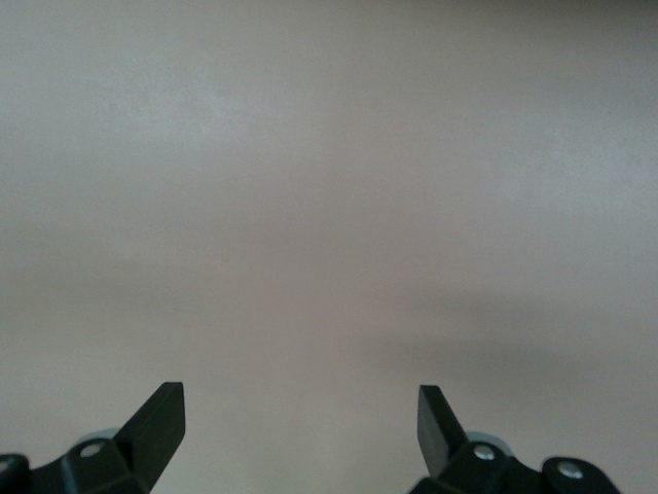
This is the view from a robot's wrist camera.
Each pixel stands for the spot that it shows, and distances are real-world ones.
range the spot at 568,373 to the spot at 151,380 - 620 millimeters
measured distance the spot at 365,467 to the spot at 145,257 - 459 millimeters
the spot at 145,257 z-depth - 570 millimeters
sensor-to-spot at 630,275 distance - 550 millimeters
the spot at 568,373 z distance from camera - 576 millimeters
